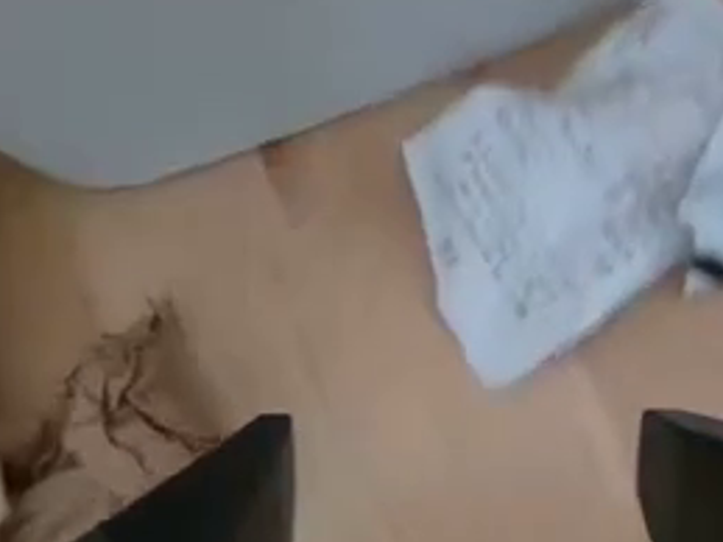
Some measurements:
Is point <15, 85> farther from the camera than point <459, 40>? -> No.
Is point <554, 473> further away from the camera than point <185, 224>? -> No.
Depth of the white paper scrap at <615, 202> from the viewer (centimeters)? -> 17.3cm.
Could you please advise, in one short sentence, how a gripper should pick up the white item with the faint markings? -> Pinch it gently by a raised edge or fold, as it looks thin and could tear.
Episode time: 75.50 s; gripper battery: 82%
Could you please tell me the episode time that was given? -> 75.50 s
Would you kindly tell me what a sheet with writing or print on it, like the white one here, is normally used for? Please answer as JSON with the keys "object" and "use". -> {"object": "sheet of paper with markings", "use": "holding written or printed information"}
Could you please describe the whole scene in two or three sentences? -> The view looks down on a light brown, wood-toned surface, with a pale grey object along the top left. Crumpled white paper with faint markings lies at the upper right, and a crumpled brown item sits at the lower left. Two dark gripper fingers reach in from the bottom edge, and the image is rather blurry.
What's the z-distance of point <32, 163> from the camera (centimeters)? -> 17.8cm.
